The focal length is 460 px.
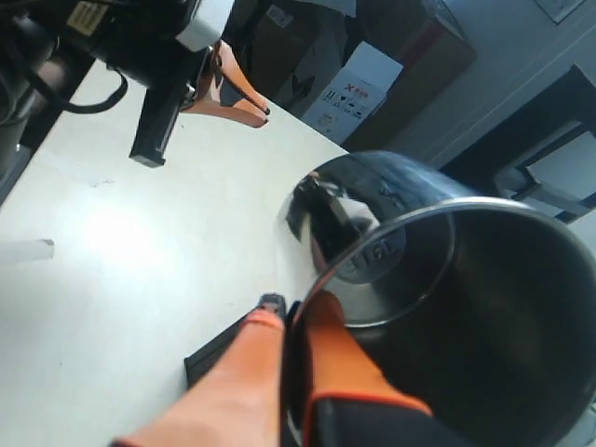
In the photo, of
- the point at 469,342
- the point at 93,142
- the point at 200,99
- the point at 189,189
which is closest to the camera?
the point at 469,342

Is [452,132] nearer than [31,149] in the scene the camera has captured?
No

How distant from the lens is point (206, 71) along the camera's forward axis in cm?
35.1

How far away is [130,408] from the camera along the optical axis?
0.382 m

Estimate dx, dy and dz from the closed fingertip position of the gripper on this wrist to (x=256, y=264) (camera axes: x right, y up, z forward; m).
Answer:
(-0.050, -0.043, 0.457)

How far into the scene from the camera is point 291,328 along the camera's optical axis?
102 millimetres

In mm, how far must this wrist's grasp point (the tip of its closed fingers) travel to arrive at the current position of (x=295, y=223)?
28

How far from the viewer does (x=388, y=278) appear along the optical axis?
172mm

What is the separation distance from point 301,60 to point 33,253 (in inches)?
63.47

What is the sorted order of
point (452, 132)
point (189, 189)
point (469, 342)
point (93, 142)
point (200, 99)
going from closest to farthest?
1. point (469, 342)
2. point (200, 99)
3. point (93, 142)
4. point (189, 189)
5. point (452, 132)

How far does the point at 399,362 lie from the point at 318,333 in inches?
3.00

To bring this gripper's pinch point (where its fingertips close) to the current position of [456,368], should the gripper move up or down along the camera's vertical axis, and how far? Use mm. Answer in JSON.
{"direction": "down", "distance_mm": 20}

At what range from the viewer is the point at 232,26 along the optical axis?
1.496m

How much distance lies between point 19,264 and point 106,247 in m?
0.080

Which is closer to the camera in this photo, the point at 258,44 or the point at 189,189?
the point at 189,189

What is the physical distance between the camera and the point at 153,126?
33.6cm

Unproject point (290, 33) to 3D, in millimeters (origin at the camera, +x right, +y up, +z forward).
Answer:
(-27, 664, 1789)

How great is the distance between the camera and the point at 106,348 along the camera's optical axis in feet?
1.310

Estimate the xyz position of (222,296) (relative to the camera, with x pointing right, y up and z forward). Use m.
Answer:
(-0.084, -0.102, 0.512)

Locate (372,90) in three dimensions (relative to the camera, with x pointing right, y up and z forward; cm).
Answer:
(26.9, 40.6, 163.3)

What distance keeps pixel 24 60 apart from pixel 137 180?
0.806 feet

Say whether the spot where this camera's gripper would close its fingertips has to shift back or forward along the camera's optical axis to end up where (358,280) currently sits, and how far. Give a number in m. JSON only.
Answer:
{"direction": "forward", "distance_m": 0.052}

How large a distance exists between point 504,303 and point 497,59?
1786 mm

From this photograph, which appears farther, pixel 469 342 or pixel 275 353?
pixel 469 342

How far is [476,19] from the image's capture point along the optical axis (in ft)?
6.259

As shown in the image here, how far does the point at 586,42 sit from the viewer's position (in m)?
1.424

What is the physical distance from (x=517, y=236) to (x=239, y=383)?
3.70 inches
